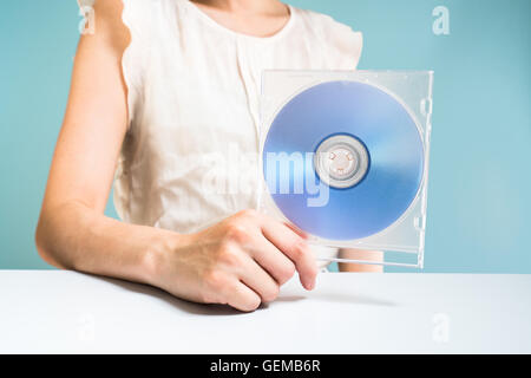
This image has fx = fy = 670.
Any idea how far the cd jewel case at (348, 156) is from the clear plastic case at (417, 109)?
A. 205 millimetres
B. 33 millimetres
C. 60 millimetres
D. 111 millimetres
Answer: C
Say how far pixel (241, 282) is from pixel (299, 93).
A. 152 millimetres
B. 86 millimetres
Answer: A
What distance is the cd jewel case at (348, 156) from the camera at?
A. 302 millimetres
B. 498 millimetres
C. 183 millimetres
Answer: B
Is the camera closer to pixel (241, 282) than to pixel (97, 183)?
A. Yes
B. No
Answer: A
